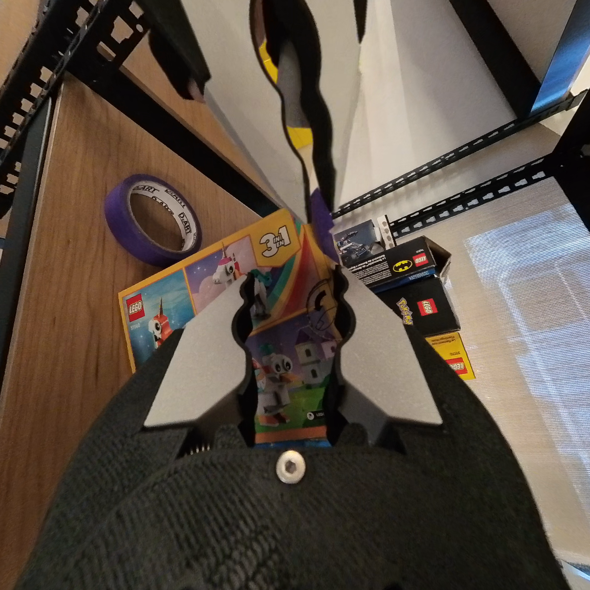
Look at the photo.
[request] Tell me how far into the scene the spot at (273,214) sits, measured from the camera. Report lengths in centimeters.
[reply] 15.9 cm
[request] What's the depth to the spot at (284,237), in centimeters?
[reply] 15.6 cm
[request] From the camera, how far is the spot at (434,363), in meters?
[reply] 0.078 m
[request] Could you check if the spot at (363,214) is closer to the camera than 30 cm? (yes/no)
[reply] No
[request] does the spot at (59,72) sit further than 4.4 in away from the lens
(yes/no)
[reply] Yes
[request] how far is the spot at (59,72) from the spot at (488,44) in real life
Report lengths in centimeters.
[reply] 87.3 cm
